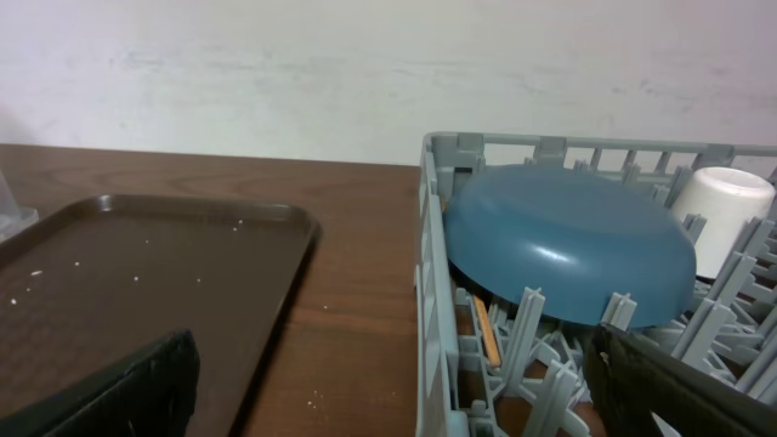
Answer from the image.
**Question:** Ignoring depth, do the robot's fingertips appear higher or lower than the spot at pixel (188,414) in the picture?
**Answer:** In the picture, the robot's fingertips appear higher than the spot at pixel (188,414).

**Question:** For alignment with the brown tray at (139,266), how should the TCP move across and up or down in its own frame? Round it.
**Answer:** You'd move 24 centimeters to the left and 13 centimeters down.

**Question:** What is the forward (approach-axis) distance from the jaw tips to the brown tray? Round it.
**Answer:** The brown tray is 25 centimeters ahead.

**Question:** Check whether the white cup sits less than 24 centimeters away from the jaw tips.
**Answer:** No.

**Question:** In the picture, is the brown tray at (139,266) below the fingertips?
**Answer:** No.

